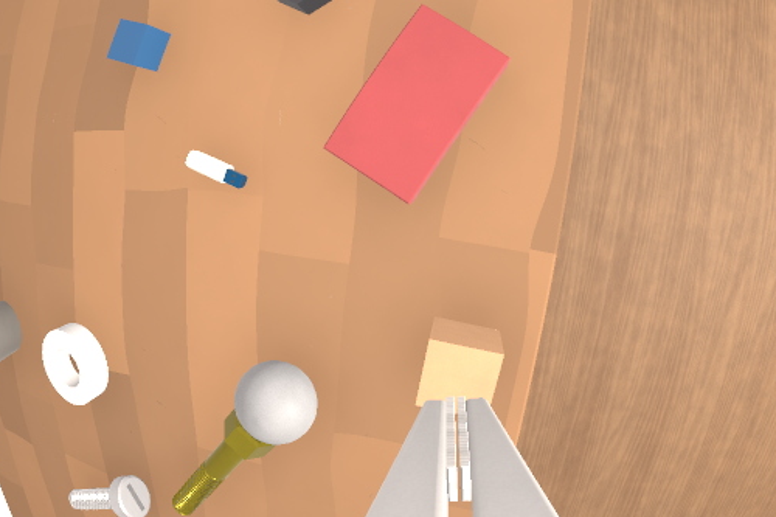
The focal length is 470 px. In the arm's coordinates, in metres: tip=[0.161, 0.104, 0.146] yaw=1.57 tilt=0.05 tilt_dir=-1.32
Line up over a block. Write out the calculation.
Block: pixel (460, 362)
Going straight down, the gripper lands at: (462, 294)
Gap right in the picture: about -0.002 m
Gap up in the picture: about -0.026 m
Picture right, in the arm's axes = (cos(yaw), sin(yaw)) = (cos(1.57), sin(1.57)) = (0.001, 1.000)
Picture up, in the arm's axes = (-sin(yaw), cos(yaw)) = (-1.000, 0.001)
Move = gap right * picture right + gap up * picture up = -0.002 * (0.001, 1.000) + (-0.026) * (-1.000, 0.001) = (0.026, -0.002) m
New position = tip + move = (0.161, 0.104) + (0.026, -0.002) = (0.187, 0.102) m
Distance to move = sqrt(0.026^2 + (-0.002)^2) = 0.026 m
Already lined up (within 0.02 m)? 0.026 >= 0.02, so no
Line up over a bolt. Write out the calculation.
Bolt: pixel (219, 464)
Going straight down, the gripper lands at: (462, 294)
Gap right in the picture: about -0.167 m
Gap up in the picture: about -0.109 m
Picture right, in the arm's axes = (cos(yaw), sin(yaw)) = (cos(1.57), sin(1.57)) = (0.001, 1.000)
Picture up, in the arm's axes = (-sin(yaw), cos(yaw)) = (-1.000, 0.001)
Move = gap right * picture right + gap up * picture up = -0.167 * (0.001, 1.000) + (-0.109) * (-1.000, 0.001) = (0.109, -0.167) m
New position = tip + move = (0.161, 0.104) + (0.109, -0.167) = (0.270, -0.063) m
Distance to move = sqrt(0.109^2 + (-0.167)^2) = 0.199 m
Already lined up (within 0.02 m)? 0.199 >= 0.02, so no
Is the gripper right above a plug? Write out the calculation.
Plug: pixel (214, 170)
Going straight down, the gripper lands at: (462, 294)
Gap right in the picture: about -0.140 m
Gap up in the picture: about 0.081 m
Picture right, in the arm's axes = (cos(yaw), sin(yaw)) = (cos(1.57), sin(1.57)) = (0.001, 1.000)
Picture up, in the arm's axes = (-sin(yaw), cos(yaw)) = (-1.000, 0.001)
Move = gap right * picture right + gap up * picture up = -0.140 * (0.001, 1.000) + 0.081 * (-1.000, 0.001) = (-0.081, -0.140) m
New position = tip + move = (0.161, 0.104) + (-0.081, -0.140) = (0.080, -0.036) m
Distance to move = sqrt((-0.081)^2 + (-0.140)^2) = 0.162 m
Lined up (within 0.02 m)? 0.162 >= 0.02, so no
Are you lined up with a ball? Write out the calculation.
Ball: pixel (275, 402)
Going straight down, the gripper lands at: (462, 294)
Gap right in the picture: about -0.102 m
Gap up in the picture: about -0.047 m
Picture right, in the arm's axes = (cos(yaw), sin(yaw)) = (cos(1.57), sin(1.57)) = (0.001, 1.000)
Picture up, in the arm's axes = (-sin(yaw), cos(yaw)) = (-1.000, 0.001)
Move = gap right * picture right + gap up * picture up = -0.102 * (0.001, 1.000) + (-0.047) * (-1.000, 0.001) = (0.047, -0.102) m
New position = tip + move = (0.161, 0.104) + (0.047, -0.102) = (0.208, 0.002) m
Distance to move = sqrt(0.047^2 + (-0.102)^2) = 0.112 m
Lined up (within 0.02 m)? 0.112 >= 0.02, so no
